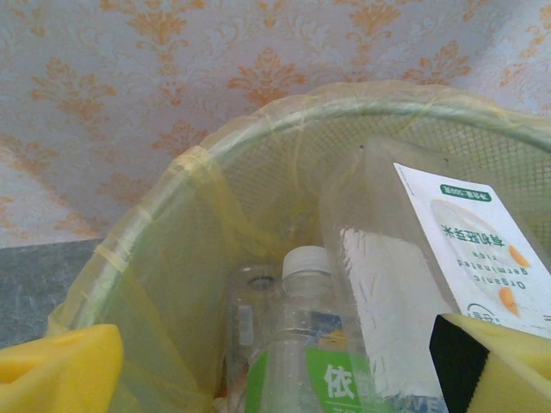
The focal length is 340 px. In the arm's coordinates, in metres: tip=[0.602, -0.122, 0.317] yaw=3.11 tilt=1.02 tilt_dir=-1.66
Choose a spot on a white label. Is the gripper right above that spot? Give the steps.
White label: at (422, 275)
Spot straight below the gripper: (272, 342)
Error right in the image ~ 0.053 m
Error up in the image ~ 0.023 m
Image right, in the arm's axes = (cos(yaw), sin(yaw)) = (cos(3.11), sin(3.11)) = (-1.000, 0.032)
Image up, in the arm's axes = (-sin(yaw), cos(yaw)) = (-0.032, -1.000)
Move = error right * image right + error up * image up = 0.053 * (-1.000, 0.032) + 0.023 * (-0.032, -1.000) = (-0.054, -0.021) m
New position = tip + move = (0.602, -0.122) + (-0.054, -0.021) = (0.548, -0.143) m
Length of the move = sqrt((-0.054)**2 + (-0.021)**2) = 0.058 m
Lined up (within 0.02 m)? 0.058 >= 0.02, so no
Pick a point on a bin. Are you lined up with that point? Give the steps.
Bin: at (146, 249)
Spot straight below the gripper: (272, 342)
Error right in the image ~ -0.047 m
Error up in the image ~ 0.033 m
Image right, in the arm's axes = (cos(yaw), sin(yaw)) = (cos(3.11), sin(3.11)) = (-1.000, 0.032)
Image up, in the arm's axes = (-sin(yaw), cos(yaw)) = (-0.032, -1.000)
Move = error right * image right + error up * image up = -0.047 * (-1.000, 0.032) + 0.033 * (-0.032, -1.000) = (0.046, -0.035) m
New position = tip + move = (0.602, -0.122) + (0.046, -0.035) = (0.648, -0.157) m
Length of the move = sqrt(0.046**2 + (-0.035)**2) = 0.058 m
Lined up (within 0.02 m)? 0.058 >= 0.02, so no
